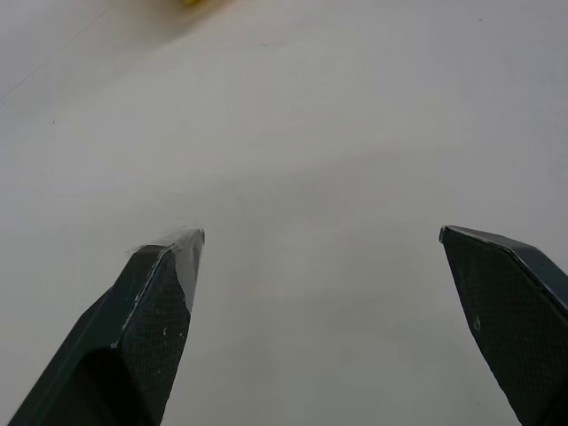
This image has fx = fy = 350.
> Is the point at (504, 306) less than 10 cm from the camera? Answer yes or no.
yes
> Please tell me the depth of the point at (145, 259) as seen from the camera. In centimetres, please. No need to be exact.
7 cm from the camera.
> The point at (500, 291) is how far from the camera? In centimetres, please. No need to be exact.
Maybe 7 cm.
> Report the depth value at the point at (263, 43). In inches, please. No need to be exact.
The point at (263, 43) sits about 8 in away.
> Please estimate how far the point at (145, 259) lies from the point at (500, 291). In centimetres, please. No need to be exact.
Straight line: 8 cm.
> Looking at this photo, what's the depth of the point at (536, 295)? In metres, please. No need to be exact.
Roughly 0.06 m.
